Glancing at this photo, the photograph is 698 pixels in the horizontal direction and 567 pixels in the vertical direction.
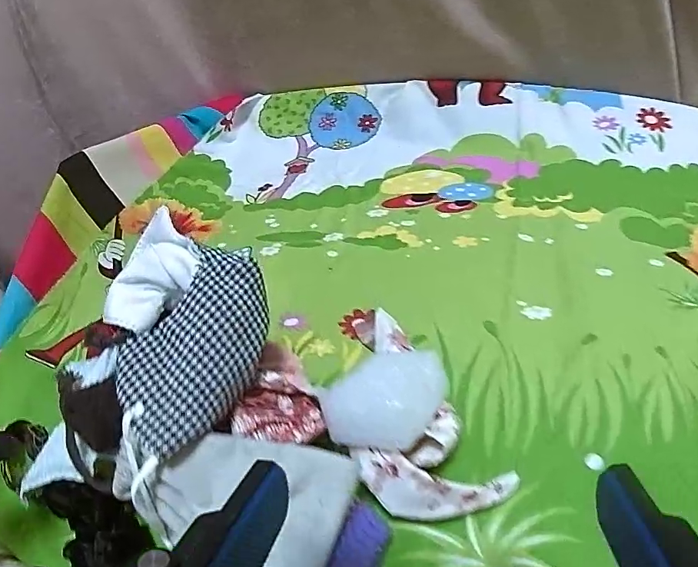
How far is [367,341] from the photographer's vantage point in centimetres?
33.6

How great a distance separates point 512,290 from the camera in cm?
34.4

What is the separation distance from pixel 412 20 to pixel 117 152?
1.235 ft

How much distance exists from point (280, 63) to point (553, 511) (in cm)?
60.6

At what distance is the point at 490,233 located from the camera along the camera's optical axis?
1.330ft

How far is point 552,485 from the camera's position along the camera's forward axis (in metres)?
0.221

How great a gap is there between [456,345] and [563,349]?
0.074m

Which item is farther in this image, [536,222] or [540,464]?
[536,222]

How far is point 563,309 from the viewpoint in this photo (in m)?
0.317

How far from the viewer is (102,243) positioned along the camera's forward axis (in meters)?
0.471

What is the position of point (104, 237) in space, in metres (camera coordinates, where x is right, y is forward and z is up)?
(-0.272, 0.473, 0.057)

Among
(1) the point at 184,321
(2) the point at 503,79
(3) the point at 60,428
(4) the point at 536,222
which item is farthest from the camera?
(2) the point at 503,79

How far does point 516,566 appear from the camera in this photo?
0.193m

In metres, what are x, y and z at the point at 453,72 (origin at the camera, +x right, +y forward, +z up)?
(0.119, 0.544, 0.268)

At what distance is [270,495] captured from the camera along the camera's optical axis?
105mm

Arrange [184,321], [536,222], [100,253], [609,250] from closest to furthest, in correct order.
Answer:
1. [184,321]
2. [609,250]
3. [536,222]
4. [100,253]

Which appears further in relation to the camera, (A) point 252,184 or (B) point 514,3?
(A) point 252,184

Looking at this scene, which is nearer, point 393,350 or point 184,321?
point 184,321

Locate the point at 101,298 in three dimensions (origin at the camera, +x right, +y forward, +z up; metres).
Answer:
(-0.264, 0.451, -0.008)

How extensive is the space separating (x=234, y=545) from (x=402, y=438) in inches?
5.76

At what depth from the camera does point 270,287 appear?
1.349ft

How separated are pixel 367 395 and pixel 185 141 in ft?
1.679

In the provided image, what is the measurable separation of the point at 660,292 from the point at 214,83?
637 millimetres
